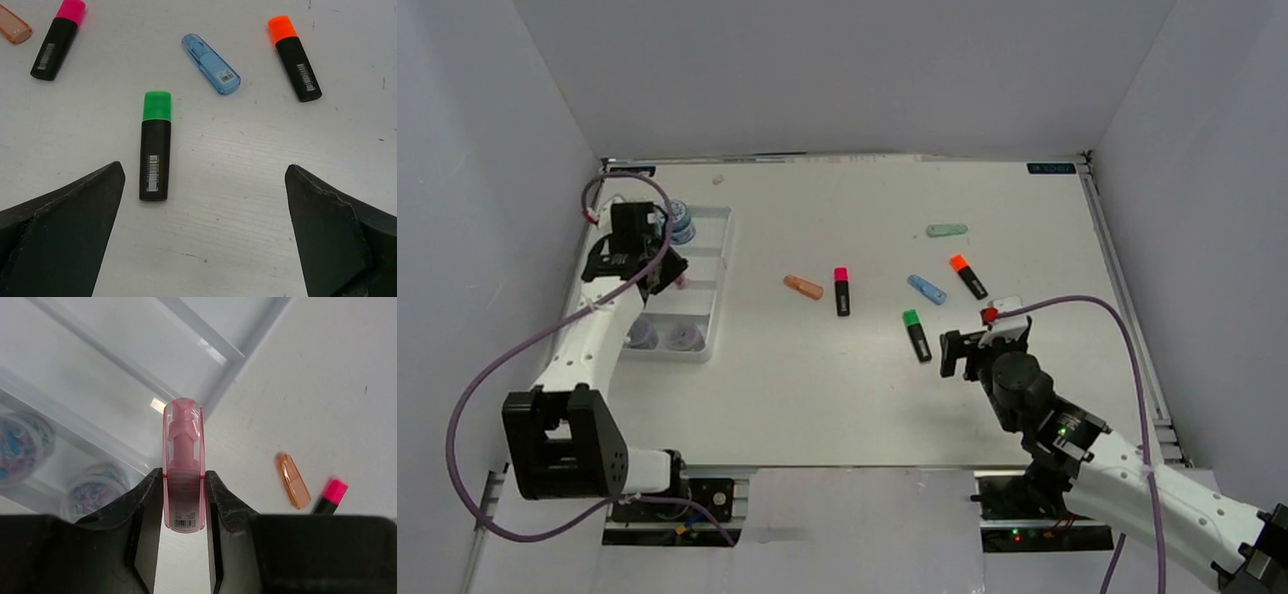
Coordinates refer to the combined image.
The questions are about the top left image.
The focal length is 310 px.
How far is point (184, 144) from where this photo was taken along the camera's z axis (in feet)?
0.952

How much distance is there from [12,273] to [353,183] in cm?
26.7

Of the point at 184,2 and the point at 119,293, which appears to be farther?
the point at 184,2

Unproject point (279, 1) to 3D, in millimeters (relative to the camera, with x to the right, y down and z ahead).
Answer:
(98, -180, 360)

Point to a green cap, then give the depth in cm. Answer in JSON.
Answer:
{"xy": [157, 106], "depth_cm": 29.0}

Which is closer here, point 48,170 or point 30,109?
point 48,170

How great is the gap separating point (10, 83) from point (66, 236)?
291mm

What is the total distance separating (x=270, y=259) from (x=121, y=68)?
240mm

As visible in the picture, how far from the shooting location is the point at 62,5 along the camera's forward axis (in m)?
0.349

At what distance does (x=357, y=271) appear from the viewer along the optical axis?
2.96 inches

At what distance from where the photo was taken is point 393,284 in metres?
0.061

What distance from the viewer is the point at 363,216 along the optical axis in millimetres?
83

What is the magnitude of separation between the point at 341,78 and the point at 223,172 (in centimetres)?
16.5

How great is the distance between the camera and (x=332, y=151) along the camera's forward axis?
0.281 m

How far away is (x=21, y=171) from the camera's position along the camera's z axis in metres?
0.286

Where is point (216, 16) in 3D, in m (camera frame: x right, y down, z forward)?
(0.022, -0.157, 0.353)

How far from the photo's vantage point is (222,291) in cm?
23.9

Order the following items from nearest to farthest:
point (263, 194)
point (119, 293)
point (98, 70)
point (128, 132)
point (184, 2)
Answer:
point (119, 293) → point (263, 194) → point (128, 132) → point (98, 70) → point (184, 2)
